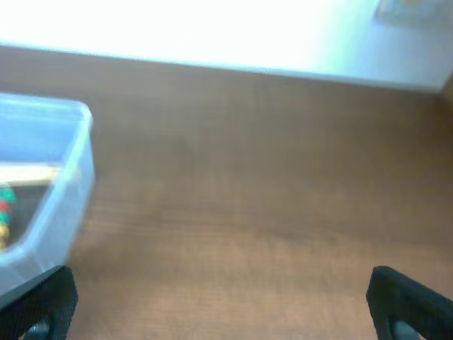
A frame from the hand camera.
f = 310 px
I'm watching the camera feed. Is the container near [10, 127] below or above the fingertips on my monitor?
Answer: above
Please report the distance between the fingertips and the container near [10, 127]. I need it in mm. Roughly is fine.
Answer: 358
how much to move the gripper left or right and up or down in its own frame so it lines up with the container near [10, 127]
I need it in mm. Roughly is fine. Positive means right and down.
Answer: -241, 30
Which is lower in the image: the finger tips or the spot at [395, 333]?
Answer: the spot at [395, 333]
